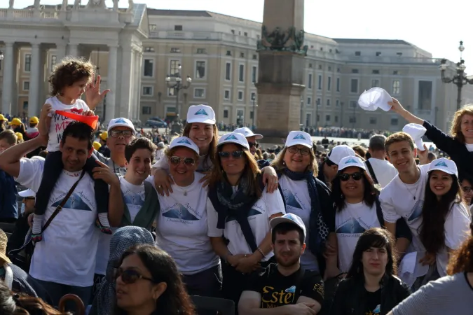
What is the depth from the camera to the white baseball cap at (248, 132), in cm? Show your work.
Opposite edges: (233, 130), (263, 137)
True span across the line of sight ~ 29.8 cm
Span in the image = sqrt((263 - 233)**2 + (137 - 130)**2) = 31 px
Focal length ~ 890 px
Depth = focal length * true span / span in the image = 890 * 29.8 / 31 = 855.5 cm
